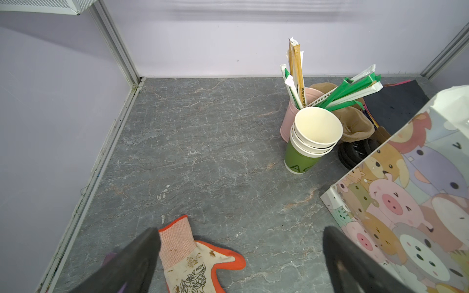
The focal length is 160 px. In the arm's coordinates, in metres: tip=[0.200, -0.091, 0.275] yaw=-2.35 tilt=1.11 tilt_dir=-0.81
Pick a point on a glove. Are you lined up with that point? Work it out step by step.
Glove: at (191, 259)
Spot straight below the gripper: (230, 262)
Gap right in the picture ≈ -0.071 m
Gap up in the picture ≈ 0.005 m
Picture right, in the arm's axes = (cos(yaw), sin(yaw)) = (cos(-2.35), sin(-2.35)) = (-0.703, -0.711)
Picture up, in the arm's axes = (-sin(yaw), cos(yaw)) = (0.711, -0.703)
Move = gap right * picture right + gap up * picture up = -0.071 * (-0.703, -0.711) + 0.005 * (0.711, -0.703) = (0.053, 0.047) m
New position = tip + move = (0.200, -0.091) + (0.053, 0.047) = (0.253, -0.044) m
Distance to move = sqrt(0.053^2 + 0.047^2) = 0.071 m
Lined up (within 0.02 m)? 0.071 >= 0.02, so no
